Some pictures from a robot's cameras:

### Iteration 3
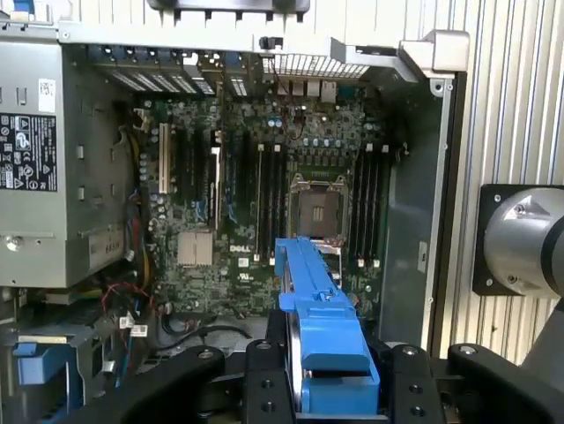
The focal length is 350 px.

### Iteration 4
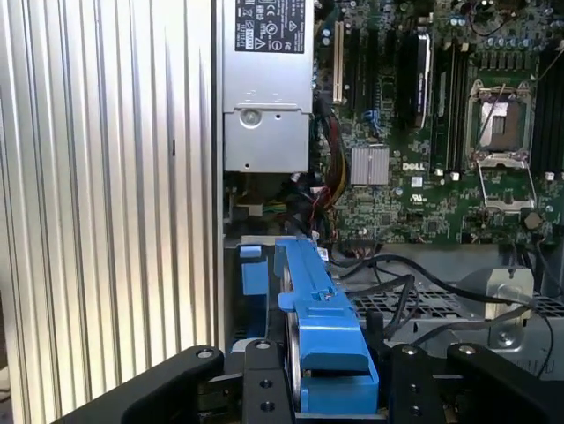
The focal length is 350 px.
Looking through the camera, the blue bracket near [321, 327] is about 11 cm away.
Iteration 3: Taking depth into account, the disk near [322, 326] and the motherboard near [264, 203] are 35 cm apart.
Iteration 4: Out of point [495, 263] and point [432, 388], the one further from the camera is point [495, 263].
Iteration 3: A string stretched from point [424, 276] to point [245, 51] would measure 27 cm.
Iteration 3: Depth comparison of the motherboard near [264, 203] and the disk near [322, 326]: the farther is the motherboard.
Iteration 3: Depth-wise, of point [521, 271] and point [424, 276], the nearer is point [424, 276].
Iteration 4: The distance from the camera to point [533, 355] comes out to 37 cm.
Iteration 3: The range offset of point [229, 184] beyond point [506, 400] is 35 cm.
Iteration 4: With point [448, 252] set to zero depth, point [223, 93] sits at -19 cm.
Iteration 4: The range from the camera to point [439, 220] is 43 cm.
